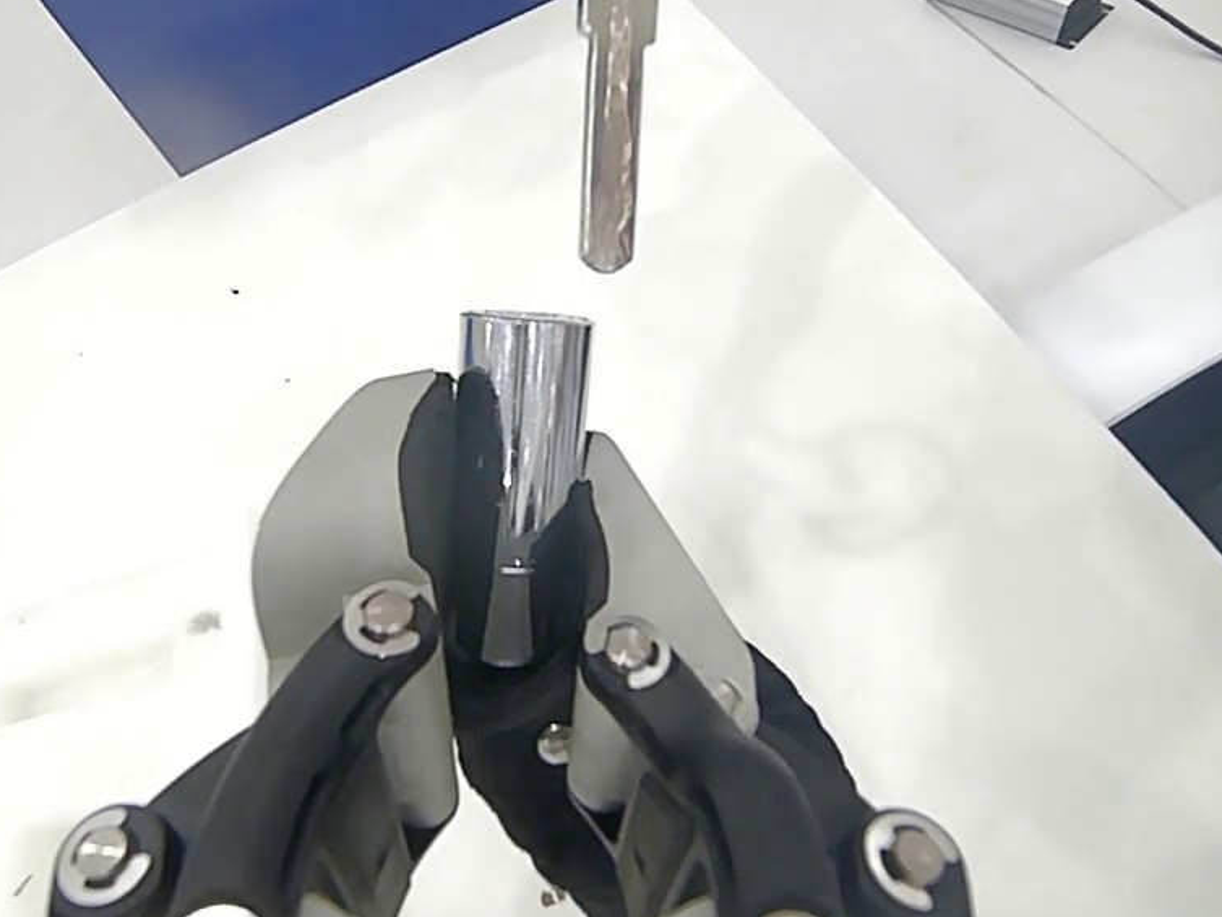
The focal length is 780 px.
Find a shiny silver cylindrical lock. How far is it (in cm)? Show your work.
Position in the image: (523, 367)
Edge pixels: (508, 666), (527, 313)
Apparent size = sqrt((527 - 508)**2 + (666 - 313)**2) = 354 px
Actual size ~ 4.9 cm
Distance from the camera = focal length * actual size / apparent size = 780 * 4.9 / 354 = 10.8 cm
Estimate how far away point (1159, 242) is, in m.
0.657
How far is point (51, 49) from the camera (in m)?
2.011
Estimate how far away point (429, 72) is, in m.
0.559
